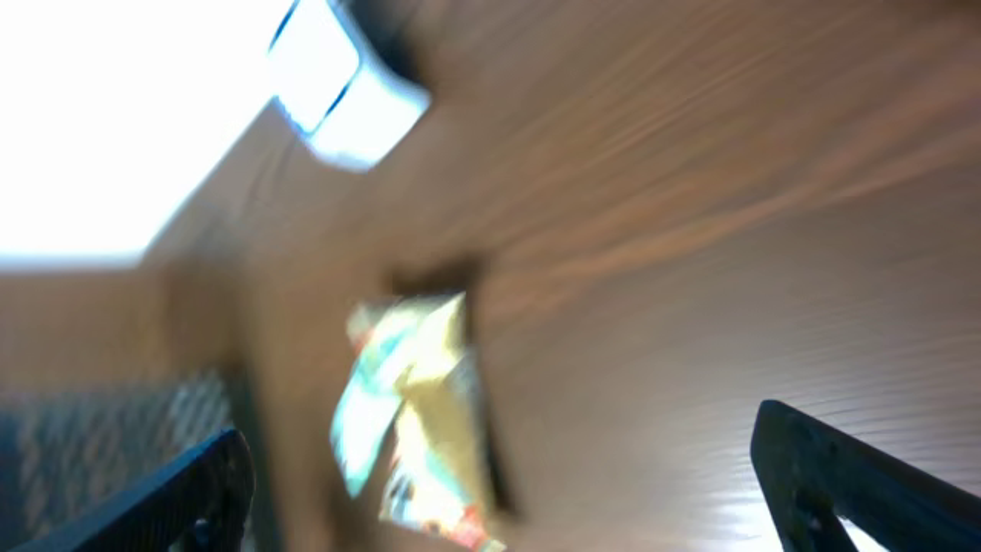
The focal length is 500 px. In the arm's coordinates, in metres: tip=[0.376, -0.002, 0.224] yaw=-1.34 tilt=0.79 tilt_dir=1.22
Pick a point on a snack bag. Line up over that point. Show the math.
Snack bag: at (414, 388)
Going straight down, the gripper lands at: (763, 329)
Offset right in the image: about -0.225 m
Offset up in the image: about -0.062 m
Image right, in the arm's axes = (cos(yaw), sin(yaw)) = (cos(-1.34), sin(-1.34)) = (0.229, -0.973)
Image up, in the arm's axes = (-sin(yaw), cos(yaw)) = (0.973, 0.229)
Move = offset right * image right + offset up * image up = -0.225 * (0.229, -0.973) + (-0.062) * (0.973, 0.229) = (-0.112, 0.205) m
New position = tip + move = (0.376, -0.002) + (-0.112, 0.205) = (0.264, 0.203) m
Distance to move = sqrt((-0.112)^2 + 0.205^2) = 0.234 m
Lined up before moving (within 0.02 m)? 0.234 >= 0.02, so no
